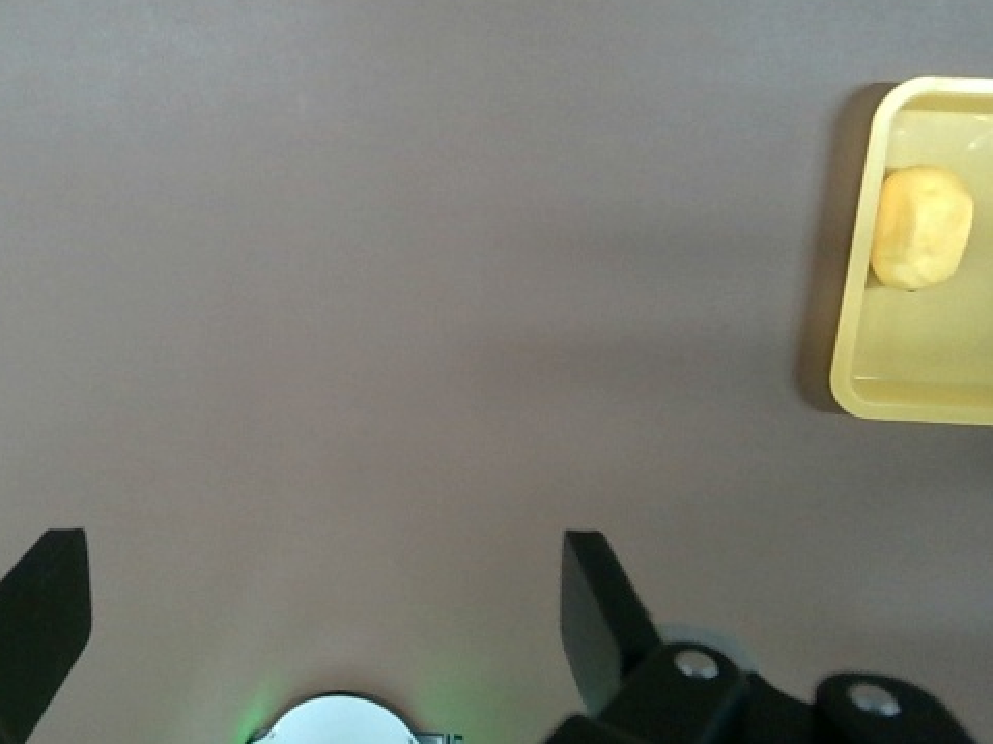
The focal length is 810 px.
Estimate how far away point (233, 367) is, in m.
0.66
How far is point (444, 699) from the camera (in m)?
0.70
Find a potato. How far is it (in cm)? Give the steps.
Position in the image: (923, 226)
Opposite edges: (913, 291), (932, 166)
Size in pixels = sqrt((932 - 913)**2 + (291 - 166)**2) = 126 px
Real size ~ 9.1 cm
Depth = focal length * real size / size in pixels = 810 * 9.1 / 126 = 58.5 cm
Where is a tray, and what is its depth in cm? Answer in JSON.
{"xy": [952, 396], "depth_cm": 62.3}
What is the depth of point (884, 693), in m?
0.10
